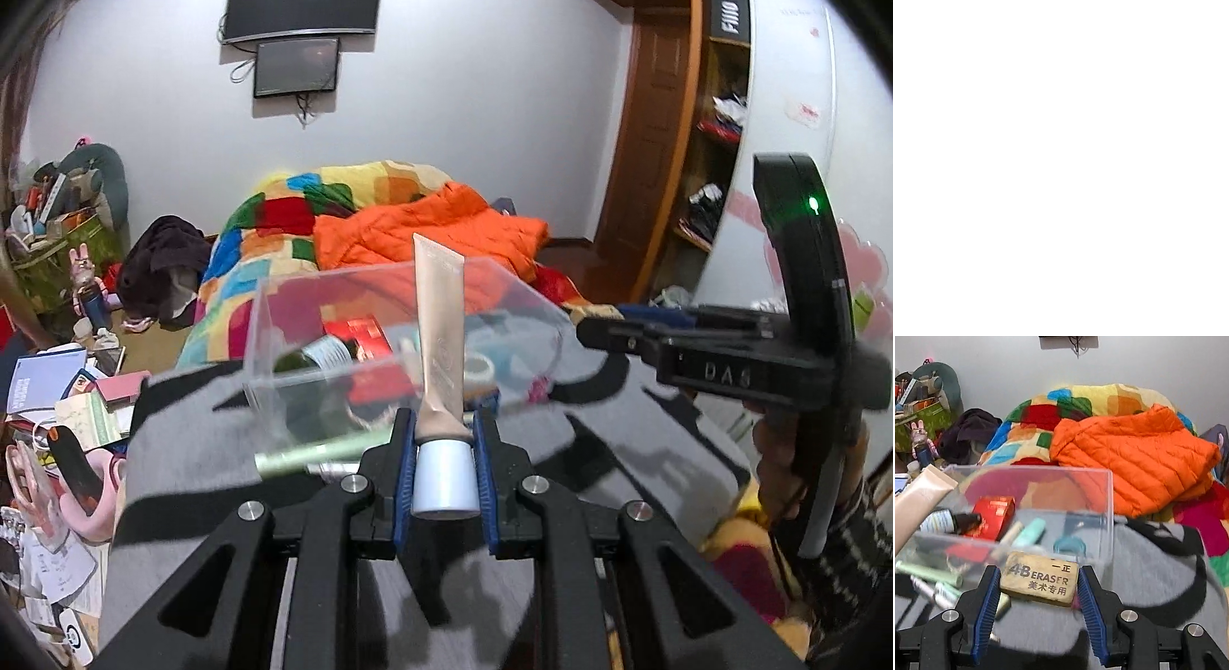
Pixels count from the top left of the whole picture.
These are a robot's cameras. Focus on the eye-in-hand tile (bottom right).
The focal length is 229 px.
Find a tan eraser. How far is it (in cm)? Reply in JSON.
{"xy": [1039, 577], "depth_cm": 11.8}
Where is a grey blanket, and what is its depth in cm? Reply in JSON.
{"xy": [1152, 588], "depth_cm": 22.2}
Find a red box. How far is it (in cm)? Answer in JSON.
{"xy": [994, 511], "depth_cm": 32.0}
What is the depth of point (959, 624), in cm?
7.3
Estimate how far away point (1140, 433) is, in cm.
56.8
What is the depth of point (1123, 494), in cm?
46.7
